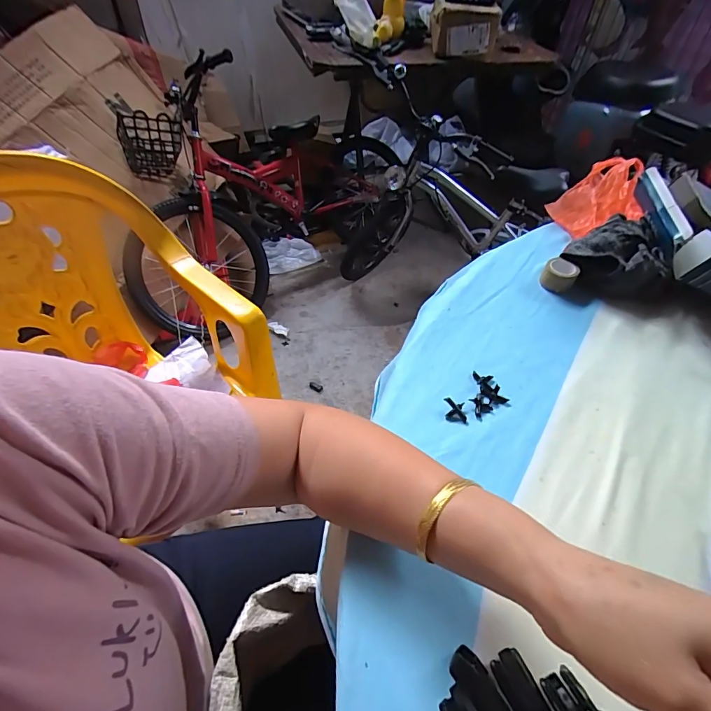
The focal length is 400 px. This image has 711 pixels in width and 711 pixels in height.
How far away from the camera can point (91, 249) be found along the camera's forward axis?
84.6 centimetres

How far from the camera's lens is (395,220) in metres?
1.62

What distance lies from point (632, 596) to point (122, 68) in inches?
83.00

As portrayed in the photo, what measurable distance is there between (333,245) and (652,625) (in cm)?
195.8

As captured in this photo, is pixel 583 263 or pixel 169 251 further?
pixel 169 251

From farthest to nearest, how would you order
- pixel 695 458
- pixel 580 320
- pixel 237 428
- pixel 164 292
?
pixel 164 292 > pixel 580 320 > pixel 695 458 > pixel 237 428

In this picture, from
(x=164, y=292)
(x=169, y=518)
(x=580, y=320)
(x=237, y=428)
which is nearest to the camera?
(x=169, y=518)

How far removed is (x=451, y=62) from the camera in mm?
1438

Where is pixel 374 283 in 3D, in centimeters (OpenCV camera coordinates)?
(8.7, -32.3, 182.1)

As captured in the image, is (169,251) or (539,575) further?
(169,251)

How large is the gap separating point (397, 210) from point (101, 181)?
3.404 feet

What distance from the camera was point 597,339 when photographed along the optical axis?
43.8 cm

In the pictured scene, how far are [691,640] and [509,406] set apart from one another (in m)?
0.24

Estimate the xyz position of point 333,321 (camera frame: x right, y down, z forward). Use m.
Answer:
(-0.091, -0.140, 1.673)

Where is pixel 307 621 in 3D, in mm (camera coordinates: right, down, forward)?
(-56, 309, 469)

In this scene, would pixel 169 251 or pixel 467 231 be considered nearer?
pixel 169 251

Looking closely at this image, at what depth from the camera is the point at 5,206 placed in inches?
28.69

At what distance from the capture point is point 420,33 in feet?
5.11

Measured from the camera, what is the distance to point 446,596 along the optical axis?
276 millimetres

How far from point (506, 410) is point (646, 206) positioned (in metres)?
0.33

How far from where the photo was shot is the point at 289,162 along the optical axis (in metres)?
1.63

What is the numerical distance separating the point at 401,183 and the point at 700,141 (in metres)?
1.08

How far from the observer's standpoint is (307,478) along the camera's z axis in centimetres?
29.3
